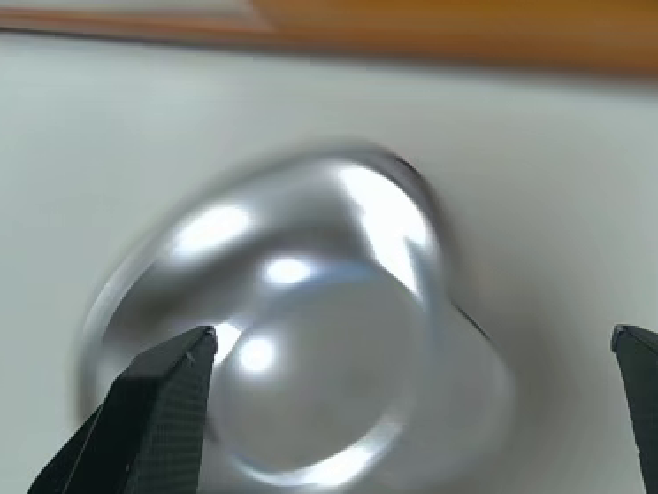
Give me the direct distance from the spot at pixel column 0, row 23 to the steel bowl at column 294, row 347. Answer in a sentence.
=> That's roughly 32.5 cm.
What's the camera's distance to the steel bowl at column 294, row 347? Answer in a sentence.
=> The camera is 23.9 cm from the steel bowl at column 294, row 347.
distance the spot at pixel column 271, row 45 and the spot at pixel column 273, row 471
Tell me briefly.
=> Around 18.6 cm.
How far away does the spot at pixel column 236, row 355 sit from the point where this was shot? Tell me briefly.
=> Maybe 24.9 cm.
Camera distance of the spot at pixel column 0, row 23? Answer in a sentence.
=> It's 44.3 cm away.
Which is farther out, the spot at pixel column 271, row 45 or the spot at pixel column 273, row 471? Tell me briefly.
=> Probably the spot at pixel column 271, row 45.
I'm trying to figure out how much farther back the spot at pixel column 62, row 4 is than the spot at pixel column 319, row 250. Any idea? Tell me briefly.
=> Around 13.2 cm deeper.
